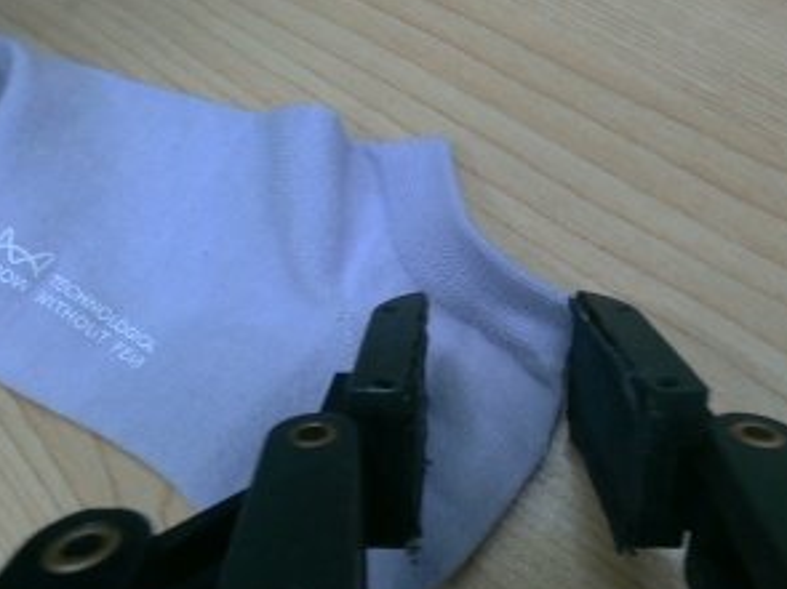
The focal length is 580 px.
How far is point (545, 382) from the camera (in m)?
0.09
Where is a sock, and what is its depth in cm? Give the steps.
Position in the image: (156, 243)
Edge pixels: (120, 447), (330, 113)
Apparent span = √((330 − 120)² + (447 − 113)²) = 395 px
Actual span ≈ 8.1 cm
Distance from the camera = focal length × actual span / apparent span = 580 × 8.1 / 395 = 11.9 cm
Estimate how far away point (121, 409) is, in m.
0.11
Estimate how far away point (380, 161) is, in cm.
13.2
